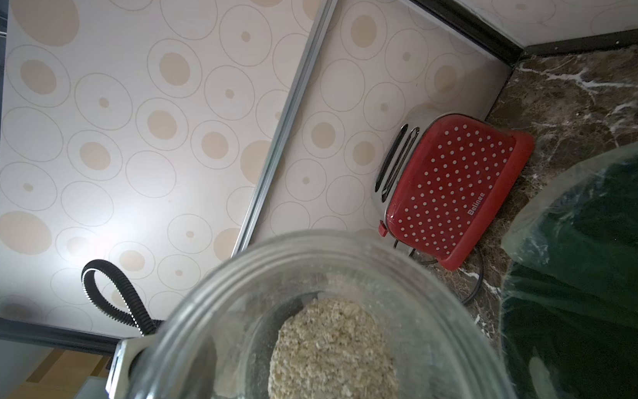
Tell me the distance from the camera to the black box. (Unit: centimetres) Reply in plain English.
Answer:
I can't spot any black box.
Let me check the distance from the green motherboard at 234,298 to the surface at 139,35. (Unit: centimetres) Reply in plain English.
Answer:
I can't see the green motherboard here.
the depth at the surface at 114,15 (centimetres)? Reply in plain English.
Answer:
48.4 cm or so.
